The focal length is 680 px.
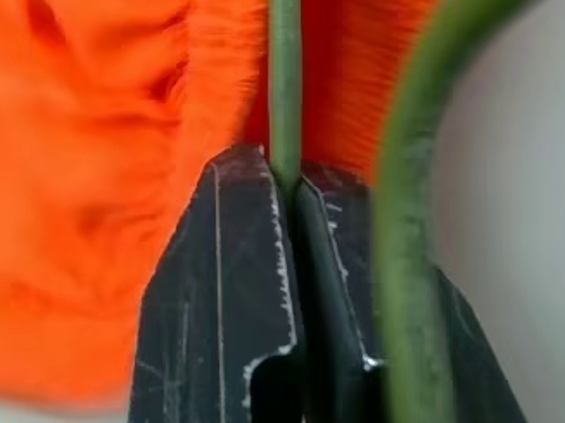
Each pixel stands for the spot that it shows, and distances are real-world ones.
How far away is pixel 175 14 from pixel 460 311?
7.0cm

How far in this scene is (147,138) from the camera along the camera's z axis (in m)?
0.117

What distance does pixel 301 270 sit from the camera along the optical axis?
0.240ft

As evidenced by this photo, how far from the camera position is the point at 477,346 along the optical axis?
0.064 m

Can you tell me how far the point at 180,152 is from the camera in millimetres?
106

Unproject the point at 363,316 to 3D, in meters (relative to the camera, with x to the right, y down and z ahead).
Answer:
(0.007, 0.009, 0.063)

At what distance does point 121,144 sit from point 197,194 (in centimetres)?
5.0

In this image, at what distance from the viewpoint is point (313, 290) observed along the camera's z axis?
0.227 ft

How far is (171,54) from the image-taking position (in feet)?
0.367

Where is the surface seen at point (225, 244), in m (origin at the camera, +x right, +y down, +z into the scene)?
(-0.006, 0.003, 0.068)

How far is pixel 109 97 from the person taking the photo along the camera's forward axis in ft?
0.405

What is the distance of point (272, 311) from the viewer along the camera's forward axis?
6.2 centimetres

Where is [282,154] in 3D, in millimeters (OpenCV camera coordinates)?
(0, -7, 82)

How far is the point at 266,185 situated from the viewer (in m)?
0.075
